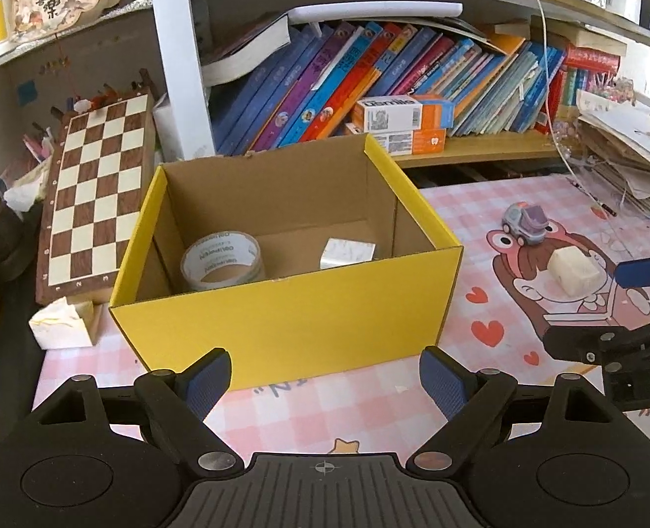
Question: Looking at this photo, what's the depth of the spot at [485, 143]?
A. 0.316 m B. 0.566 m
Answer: B. 0.566 m

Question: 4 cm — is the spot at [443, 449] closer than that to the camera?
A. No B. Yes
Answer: A. No

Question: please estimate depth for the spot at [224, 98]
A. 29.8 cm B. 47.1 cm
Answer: B. 47.1 cm

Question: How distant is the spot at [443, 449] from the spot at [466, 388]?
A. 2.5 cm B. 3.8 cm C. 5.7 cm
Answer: B. 3.8 cm

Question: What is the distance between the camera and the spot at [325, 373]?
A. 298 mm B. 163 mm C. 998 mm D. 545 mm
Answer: A. 298 mm

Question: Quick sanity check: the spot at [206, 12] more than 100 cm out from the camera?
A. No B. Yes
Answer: A. No

